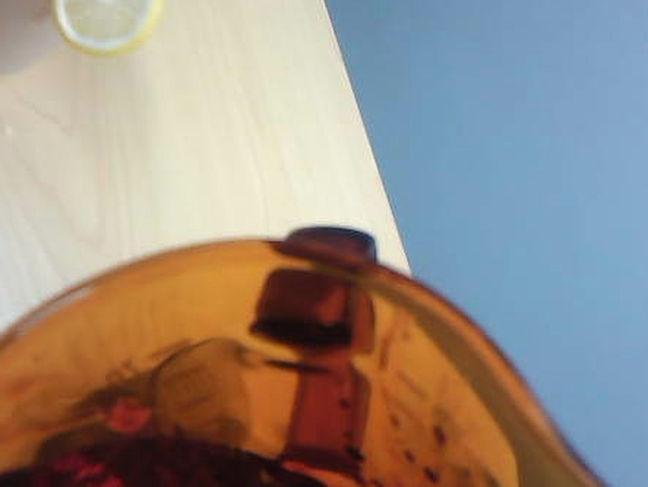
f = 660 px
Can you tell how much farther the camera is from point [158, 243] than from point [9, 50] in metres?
0.063
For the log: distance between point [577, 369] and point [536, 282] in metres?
0.083
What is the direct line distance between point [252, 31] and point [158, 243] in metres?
0.270
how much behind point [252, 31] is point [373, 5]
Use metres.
0.115
